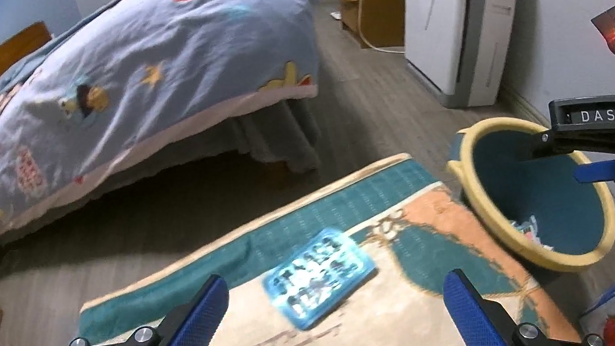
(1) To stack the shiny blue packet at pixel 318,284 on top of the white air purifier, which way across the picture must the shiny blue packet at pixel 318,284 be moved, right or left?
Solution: Right
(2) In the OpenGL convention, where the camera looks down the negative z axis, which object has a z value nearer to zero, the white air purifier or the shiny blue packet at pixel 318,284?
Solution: The shiny blue packet
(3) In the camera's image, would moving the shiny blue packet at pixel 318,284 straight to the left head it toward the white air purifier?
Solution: No
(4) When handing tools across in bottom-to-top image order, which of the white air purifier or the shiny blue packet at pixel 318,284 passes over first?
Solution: The shiny blue packet
